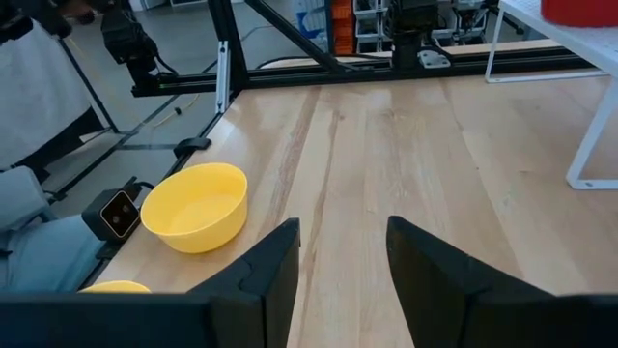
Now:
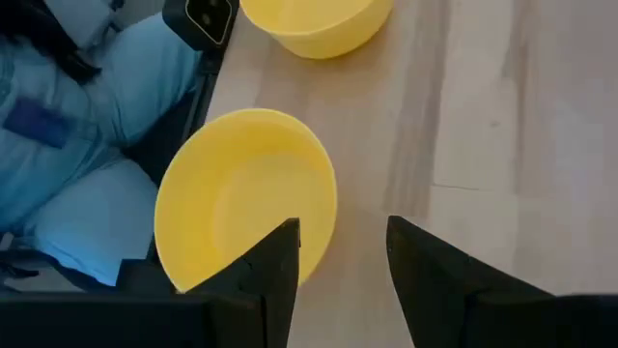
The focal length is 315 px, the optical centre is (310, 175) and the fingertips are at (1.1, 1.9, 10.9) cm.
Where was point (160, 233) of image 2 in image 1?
out of view
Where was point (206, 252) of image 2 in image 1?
out of view
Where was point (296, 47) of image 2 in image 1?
[176, 244]
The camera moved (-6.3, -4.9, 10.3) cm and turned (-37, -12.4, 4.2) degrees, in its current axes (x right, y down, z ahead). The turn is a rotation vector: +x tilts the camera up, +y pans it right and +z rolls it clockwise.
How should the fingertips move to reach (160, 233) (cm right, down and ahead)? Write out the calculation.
Match in image 1: out of view, so can't triangulate
Estimated depth ≈ 19.4 cm
Right of the camera = (x - centre x) × depth / focal length = (160 - 310) × 19.4 / 315 = -9.2 cm
Down from the camera = (y - centre y) × depth / focal length = (233 - 175) × 19.4 / 315 = 3.6 cm
From the fingertips = (right, down, depth) - fingertips = (-9.2, 3.6, 19.4) - (1.1, 1.9, 10.9) = (-10.3, 1.7, 8.5) cm
Would the fingertips close on that exact spot? no
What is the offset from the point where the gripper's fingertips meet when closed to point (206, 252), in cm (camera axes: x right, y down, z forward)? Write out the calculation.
Match in image 1: out of view, so can't triangulate
Estimated depth ≈ 21.6 cm
Right of the camera = (x - centre x) × depth / focal length = (206 - 310) × 21.6 / 315 = -7.1 cm
Down from the camera = (y - centre y) × depth / focal length = (252 - 175) × 21.6 / 315 = 5.3 cm
From the fingertips = (right, down, depth) - fingertips = (-7.1, 5.3, 21.6) - (1.1, 1.9, 10.9) = (-8.2, 3.4, 10.7) cm
Would the fingertips close on that exact spot? no
